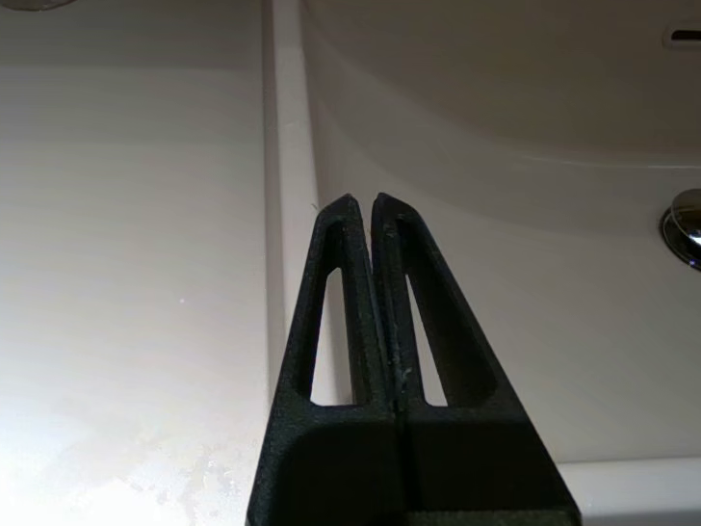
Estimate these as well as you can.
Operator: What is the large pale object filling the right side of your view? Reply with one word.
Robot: Sink
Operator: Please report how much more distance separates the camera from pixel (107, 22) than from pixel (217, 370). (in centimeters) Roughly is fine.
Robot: 17 cm.
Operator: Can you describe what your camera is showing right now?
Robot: I see my two closed gripper fingers above the edge of a smooth, pale basin, with a flat pale surface to the left and a shiny metal fitting at the right.
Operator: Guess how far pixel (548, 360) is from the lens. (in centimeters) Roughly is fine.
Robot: 38 cm.
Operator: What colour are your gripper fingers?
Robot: My gripper fingers are black.
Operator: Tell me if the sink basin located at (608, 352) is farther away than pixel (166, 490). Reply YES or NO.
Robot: YES.
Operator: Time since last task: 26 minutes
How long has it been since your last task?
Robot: It has been 26 minutes since my last task.
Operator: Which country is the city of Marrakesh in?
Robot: Marrakesh is in Morocco.
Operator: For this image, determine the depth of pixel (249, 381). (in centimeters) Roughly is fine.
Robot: 28 cm.
